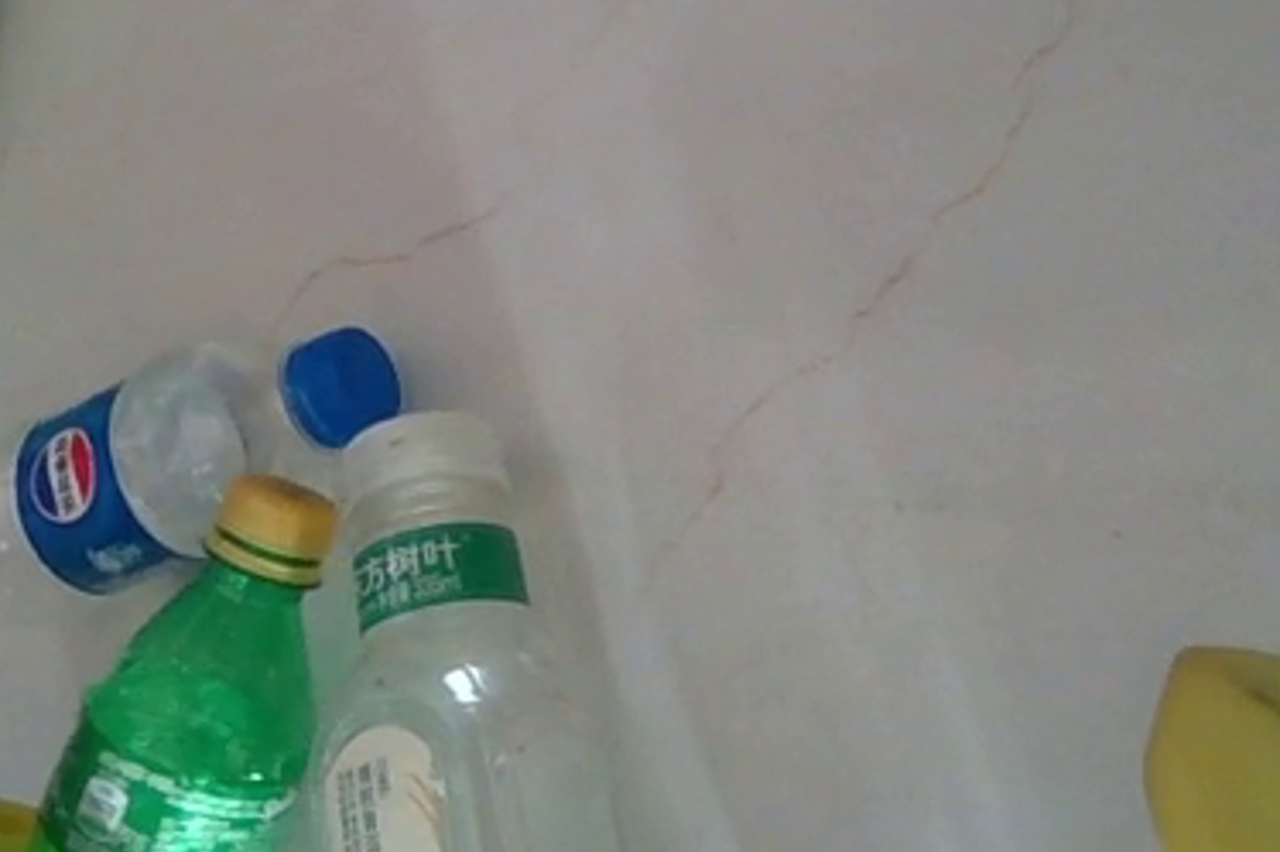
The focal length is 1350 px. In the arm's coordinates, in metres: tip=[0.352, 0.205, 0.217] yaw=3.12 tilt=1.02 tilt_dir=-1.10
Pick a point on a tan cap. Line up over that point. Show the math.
Tan cap: pixel (275, 528)
Spot straight below the gripper: (1175, 748)
Gap right in the picture ≈ -0.182 m
Gap up in the picture ≈ 0.051 m
Picture right, in the arm's axes = (cos(yaw), sin(yaw)) = (cos(3.12), sin(3.12)) = (-1.000, 0.022)
Picture up, in the arm's axes = (-sin(yaw), cos(yaw)) = (-0.022, -1.000)
Move = gap right × picture right + gap up × picture up = -0.182 × (-1.000, 0.022) + 0.051 × (-0.022, -1.000) = (0.181, -0.055) m
Goal = tip + move = (0.352, 0.205) + (0.181, -0.055) = (0.533, 0.150) m
Distance to move = √(0.181² + (-0.055)²) = 0.189 m
Lined up before moving (within 0.02 m)? 0.189 ≥ 0.02, so no
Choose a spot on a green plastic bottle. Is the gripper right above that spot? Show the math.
Green plastic bottle: pixel (169, 809)
Spot straight below the gripper: (1175, 748)
Gap right in the picture ≈ -0.205 m
Gap up in the picture ≈ -0.012 m
Picture right, in the arm's axes = (cos(yaw), sin(yaw)) = (cos(3.12), sin(3.12)) = (-1.000, 0.022)
Picture up, in the arm's axes = (-sin(yaw), cos(yaw)) = (-0.022, -1.000)
Move = gap right × picture right + gap up × picture up = -0.205 × (-1.000, 0.022) + (-0.012) × (-0.022, -1.000) = (0.205, 0.007) m
Goal = tip + move = (0.352, 0.205) + (0.205, 0.007) = (0.557, 0.212) m
Distance to move = √(0.205² + 0.007²) = 0.205 m
Lined up (within 0.02 m)? 0.205 ≥ 0.02, so no
